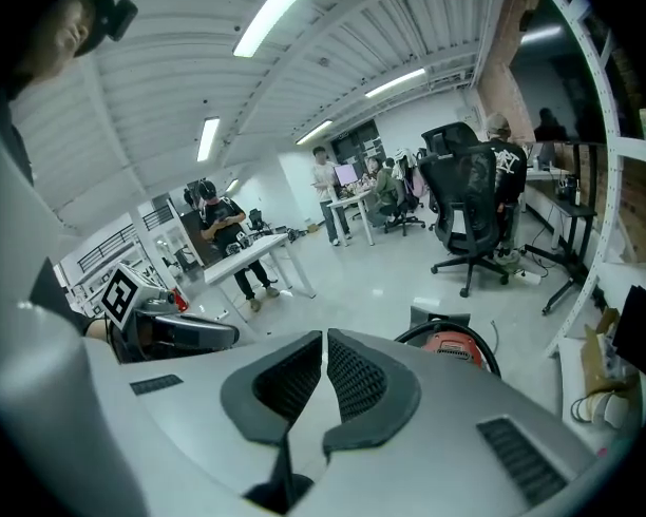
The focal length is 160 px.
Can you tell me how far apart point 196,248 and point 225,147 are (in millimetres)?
3893

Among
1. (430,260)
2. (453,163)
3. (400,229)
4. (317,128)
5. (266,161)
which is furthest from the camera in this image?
(266,161)

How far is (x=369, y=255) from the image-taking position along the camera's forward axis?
2170 mm

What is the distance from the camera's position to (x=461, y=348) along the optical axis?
39.8cm

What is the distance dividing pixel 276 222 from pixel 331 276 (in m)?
4.03

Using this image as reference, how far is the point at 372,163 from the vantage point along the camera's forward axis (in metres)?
2.19

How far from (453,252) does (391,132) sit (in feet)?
15.57

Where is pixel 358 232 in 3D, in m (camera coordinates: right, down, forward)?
(0.720, -0.526, 3.186)

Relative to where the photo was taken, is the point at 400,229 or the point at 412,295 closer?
the point at 412,295

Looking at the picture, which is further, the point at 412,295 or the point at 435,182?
the point at 412,295

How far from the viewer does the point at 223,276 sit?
117.5 cm

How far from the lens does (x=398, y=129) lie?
3.60 metres

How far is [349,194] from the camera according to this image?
2.35 m

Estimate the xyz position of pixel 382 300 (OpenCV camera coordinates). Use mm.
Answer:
(536, 379, 1373)

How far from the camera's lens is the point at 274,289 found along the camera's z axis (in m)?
2.15

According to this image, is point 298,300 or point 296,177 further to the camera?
point 296,177

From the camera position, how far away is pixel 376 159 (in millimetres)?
2169

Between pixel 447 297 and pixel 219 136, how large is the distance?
4324mm

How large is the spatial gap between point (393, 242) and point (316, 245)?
1.69 meters

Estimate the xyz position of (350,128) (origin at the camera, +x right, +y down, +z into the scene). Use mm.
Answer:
(872, -4075, 4100)

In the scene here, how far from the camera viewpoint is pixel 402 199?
6.882 ft

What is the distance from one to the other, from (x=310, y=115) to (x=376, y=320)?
453.0 cm

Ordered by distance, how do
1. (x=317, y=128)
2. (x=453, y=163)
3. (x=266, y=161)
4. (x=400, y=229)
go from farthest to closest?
(x=266, y=161), (x=317, y=128), (x=400, y=229), (x=453, y=163)
